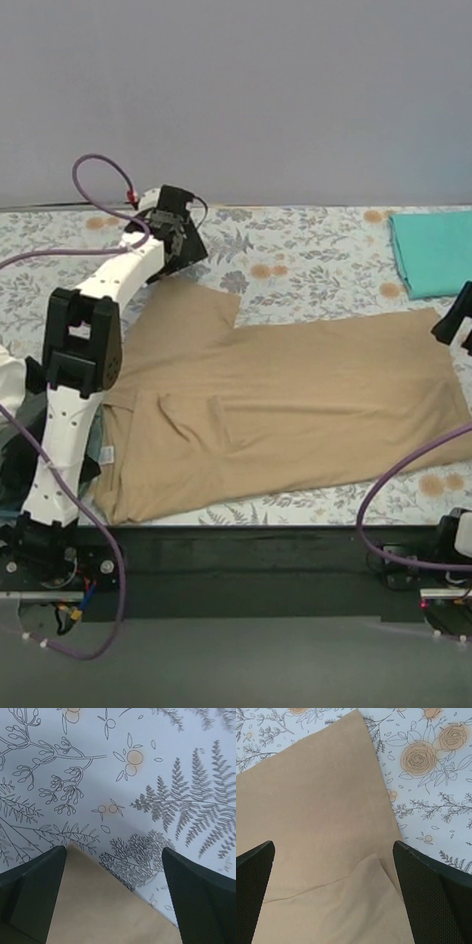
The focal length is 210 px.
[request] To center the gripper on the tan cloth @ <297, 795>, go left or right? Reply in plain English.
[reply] In the photo, the tan cloth @ <297, 795> is found to the left of the gripper.
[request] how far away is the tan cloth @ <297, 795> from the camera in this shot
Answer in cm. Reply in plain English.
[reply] The camera sees the tan cloth @ <297, 795> at a depth of 29.6 centimeters.
